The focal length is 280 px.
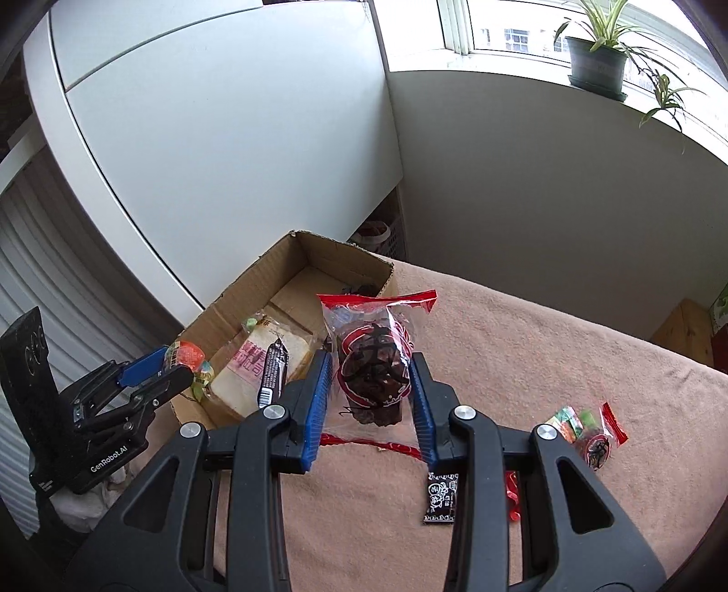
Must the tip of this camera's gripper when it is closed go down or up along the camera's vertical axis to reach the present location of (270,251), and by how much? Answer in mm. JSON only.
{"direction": "up", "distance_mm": 83}

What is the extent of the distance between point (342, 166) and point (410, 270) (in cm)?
31.4

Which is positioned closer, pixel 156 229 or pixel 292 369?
pixel 292 369

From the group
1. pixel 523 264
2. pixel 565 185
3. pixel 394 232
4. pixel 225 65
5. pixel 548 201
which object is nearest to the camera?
pixel 225 65

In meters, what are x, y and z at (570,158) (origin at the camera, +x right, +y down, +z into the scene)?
(0.461, -0.289, 0.453)

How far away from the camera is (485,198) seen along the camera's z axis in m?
0.670

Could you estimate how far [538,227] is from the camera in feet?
2.074

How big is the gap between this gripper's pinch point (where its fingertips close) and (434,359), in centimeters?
16.3

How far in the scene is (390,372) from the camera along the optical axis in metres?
0.101

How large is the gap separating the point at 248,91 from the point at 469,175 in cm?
55.5

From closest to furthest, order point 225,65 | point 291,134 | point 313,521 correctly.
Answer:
1. point 313,521
2. point 225,65
3. point 291,134

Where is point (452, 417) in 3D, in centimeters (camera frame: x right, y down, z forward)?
(2.5, 3.8, 7.3)

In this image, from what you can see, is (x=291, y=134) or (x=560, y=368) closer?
(x=560, y=368)

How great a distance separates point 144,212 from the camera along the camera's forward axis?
0.819ft

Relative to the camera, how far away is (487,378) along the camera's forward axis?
24.6cm

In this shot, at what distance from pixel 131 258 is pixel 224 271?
0.154 metres

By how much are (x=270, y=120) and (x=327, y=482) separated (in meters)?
0.478

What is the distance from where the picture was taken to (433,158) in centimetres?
67.1

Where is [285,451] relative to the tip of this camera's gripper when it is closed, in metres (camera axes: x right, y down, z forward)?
(-0.023, 0.008, -0.065)

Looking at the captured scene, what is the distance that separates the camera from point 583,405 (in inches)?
7.70

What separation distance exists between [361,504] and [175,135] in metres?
0.445

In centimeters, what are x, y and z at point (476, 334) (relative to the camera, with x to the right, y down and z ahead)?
(11.8, 5.0, 27.9)

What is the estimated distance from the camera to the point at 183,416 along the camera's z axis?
0.218 metres

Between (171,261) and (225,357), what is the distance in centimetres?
14.6

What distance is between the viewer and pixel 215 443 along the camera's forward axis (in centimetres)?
6.3

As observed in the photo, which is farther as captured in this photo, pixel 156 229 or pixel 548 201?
pixel 548 201

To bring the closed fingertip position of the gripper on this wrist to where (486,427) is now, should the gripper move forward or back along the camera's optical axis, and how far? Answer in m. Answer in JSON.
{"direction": "back", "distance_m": 0.063}
